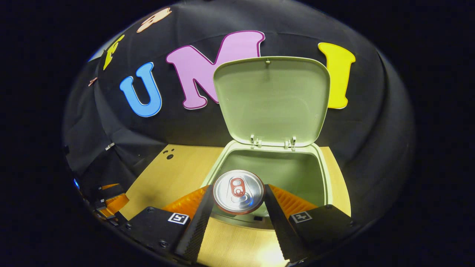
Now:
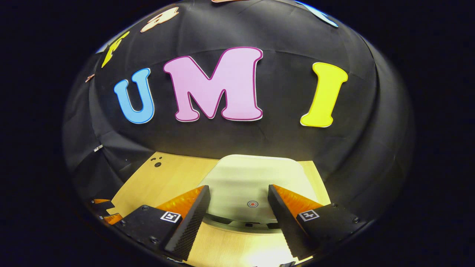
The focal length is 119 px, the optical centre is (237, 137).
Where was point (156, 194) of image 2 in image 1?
[167, 187]
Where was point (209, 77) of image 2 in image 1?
[213, 62]
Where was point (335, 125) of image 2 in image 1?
[350, 107]
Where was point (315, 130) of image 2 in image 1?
[330, 112]
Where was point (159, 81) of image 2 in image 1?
[163, 73]
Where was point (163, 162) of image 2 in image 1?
[175, 154]
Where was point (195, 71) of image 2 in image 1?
[198, 58]
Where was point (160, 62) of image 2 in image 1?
[162, 55]
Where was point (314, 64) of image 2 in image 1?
[319, 44]
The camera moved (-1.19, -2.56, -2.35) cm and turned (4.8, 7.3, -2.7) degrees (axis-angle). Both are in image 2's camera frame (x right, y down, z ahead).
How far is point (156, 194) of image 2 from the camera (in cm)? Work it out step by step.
Same point in image 1: (167, 187)
Lens distortion: too large to triangulate
Depth by eye ≈ 41.0 cm
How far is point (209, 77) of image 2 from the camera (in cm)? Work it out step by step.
Same point in image 1: (213, 62)
Lens distortion: too large to triangulate
Depth by eye ≈ 32.8 cm
